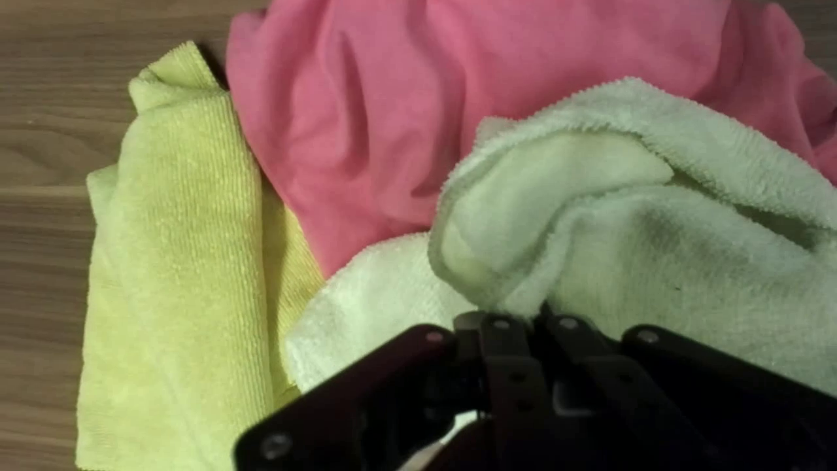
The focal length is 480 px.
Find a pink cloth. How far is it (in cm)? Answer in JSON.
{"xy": [370, 79], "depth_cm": 16.9}
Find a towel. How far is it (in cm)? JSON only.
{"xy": [204, 275], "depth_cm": 20.1}
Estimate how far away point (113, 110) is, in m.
0.243
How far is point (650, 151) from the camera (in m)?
0.141
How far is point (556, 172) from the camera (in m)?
0.142
